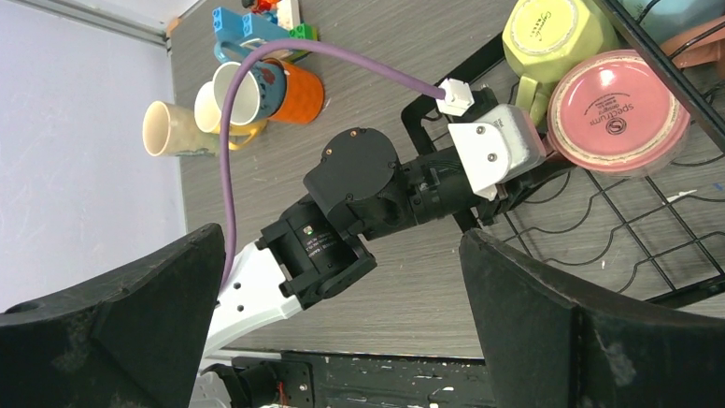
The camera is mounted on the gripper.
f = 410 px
The sideways direction that takes the gripper toward the dish rack at column 649, row 237 is right.
Horizontal side of the orange ceramic mug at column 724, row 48 where the fingertips appear: left
Toward the orange ceramic mug, the dish rack at column 649, row 237 must move in the image in this vertical direction: up.
